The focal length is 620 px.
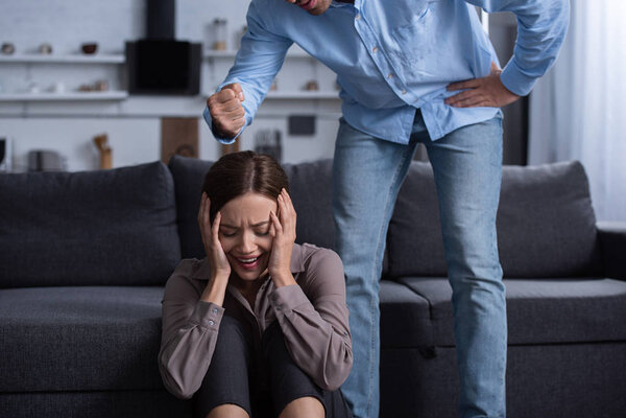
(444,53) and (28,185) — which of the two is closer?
(444,53)

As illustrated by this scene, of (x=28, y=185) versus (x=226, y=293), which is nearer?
(x=226, y=293)

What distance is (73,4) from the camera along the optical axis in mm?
5762

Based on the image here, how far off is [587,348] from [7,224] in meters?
1.82

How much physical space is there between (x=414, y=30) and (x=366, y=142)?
273 mm

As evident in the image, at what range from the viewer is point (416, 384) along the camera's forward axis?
5.58 feet

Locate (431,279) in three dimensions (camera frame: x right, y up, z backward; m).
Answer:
(0.39, -0.23, -2.07)

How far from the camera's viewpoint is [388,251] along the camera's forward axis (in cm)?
219

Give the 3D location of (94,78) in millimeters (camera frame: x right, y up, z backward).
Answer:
(-2030, 1206, -5793)

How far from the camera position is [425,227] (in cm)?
216

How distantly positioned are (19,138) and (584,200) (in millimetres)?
5009

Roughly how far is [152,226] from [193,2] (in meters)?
4.35

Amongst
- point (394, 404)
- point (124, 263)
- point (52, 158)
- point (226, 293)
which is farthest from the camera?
point (52, 158)

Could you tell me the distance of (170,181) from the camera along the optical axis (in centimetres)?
216

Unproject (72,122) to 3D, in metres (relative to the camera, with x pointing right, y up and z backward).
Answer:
(-2.20, 0.79, -5.72)

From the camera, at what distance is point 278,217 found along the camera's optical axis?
1.30 metres

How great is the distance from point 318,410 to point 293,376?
0.07 meters

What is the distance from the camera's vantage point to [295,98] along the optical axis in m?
5.91

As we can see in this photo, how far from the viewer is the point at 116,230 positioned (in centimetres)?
204

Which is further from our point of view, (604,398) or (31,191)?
(31,191)

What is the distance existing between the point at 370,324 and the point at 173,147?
458cm

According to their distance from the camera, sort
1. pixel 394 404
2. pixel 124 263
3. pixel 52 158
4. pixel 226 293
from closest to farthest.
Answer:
1. pixel 226 293
2. pixel 394 404
3. pixel 124 263
4. pixel 52 158

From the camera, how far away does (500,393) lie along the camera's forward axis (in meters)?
1.39
